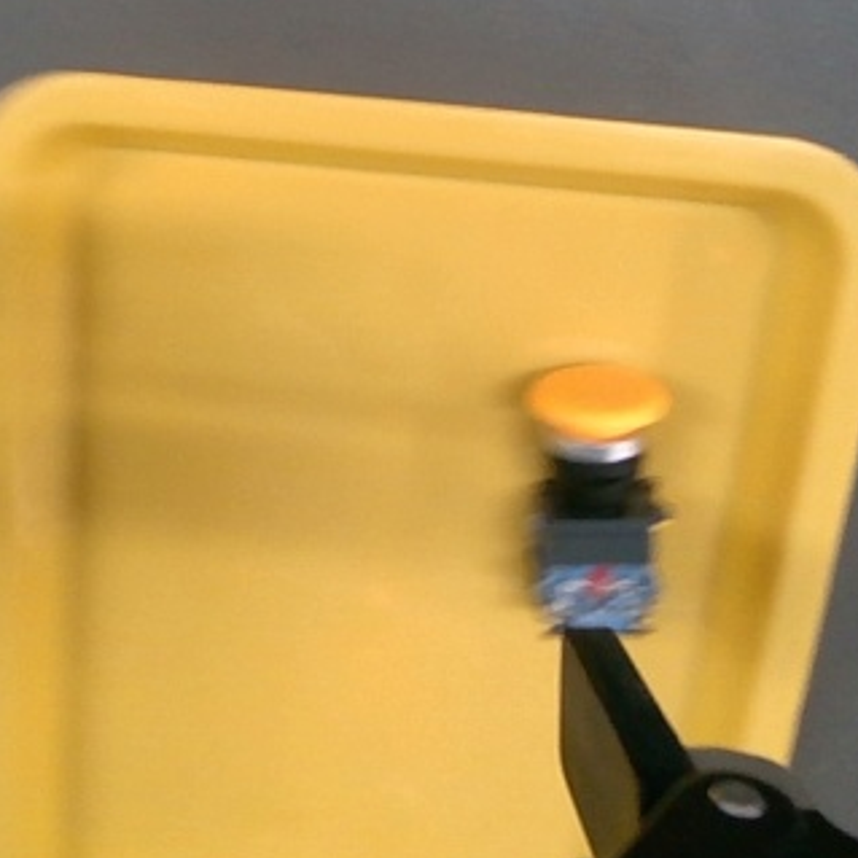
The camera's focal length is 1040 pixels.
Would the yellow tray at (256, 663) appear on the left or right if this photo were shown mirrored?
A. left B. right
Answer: B
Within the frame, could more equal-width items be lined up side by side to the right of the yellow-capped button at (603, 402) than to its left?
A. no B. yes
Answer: A
